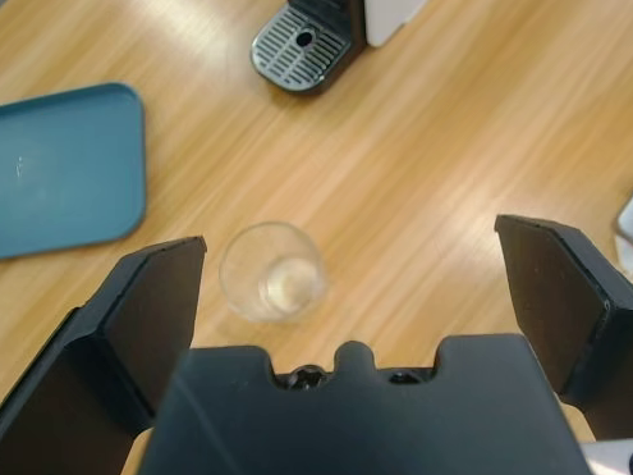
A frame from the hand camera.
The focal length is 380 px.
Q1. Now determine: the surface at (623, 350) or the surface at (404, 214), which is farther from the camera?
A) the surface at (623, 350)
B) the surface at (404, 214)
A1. B

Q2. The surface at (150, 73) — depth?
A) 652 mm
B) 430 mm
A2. B

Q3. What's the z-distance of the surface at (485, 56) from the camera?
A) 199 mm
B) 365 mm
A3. B

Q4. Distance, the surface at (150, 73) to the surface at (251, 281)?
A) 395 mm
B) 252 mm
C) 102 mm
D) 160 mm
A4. B

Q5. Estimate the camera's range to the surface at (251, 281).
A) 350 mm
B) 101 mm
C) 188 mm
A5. A

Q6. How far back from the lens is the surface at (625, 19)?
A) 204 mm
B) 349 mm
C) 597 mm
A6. B

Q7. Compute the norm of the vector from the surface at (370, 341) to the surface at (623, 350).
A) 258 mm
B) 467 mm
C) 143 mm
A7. A

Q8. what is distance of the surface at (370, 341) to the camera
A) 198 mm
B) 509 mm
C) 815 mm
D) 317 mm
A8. D

